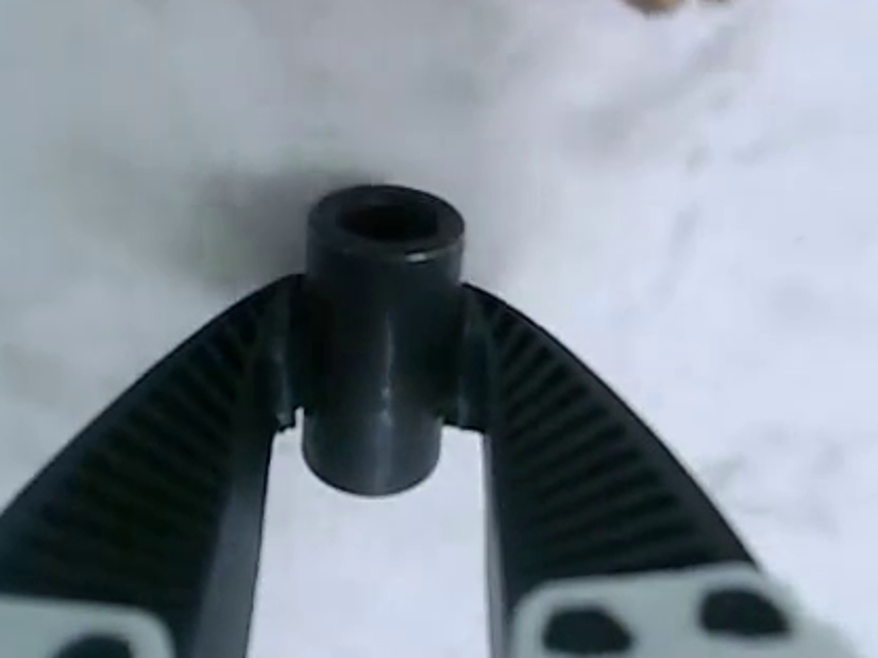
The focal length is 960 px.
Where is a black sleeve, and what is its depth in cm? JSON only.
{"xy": [385, 273], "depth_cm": 11.4}
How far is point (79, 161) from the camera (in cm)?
13.5
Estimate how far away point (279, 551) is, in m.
0.16
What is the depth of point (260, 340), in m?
0.12
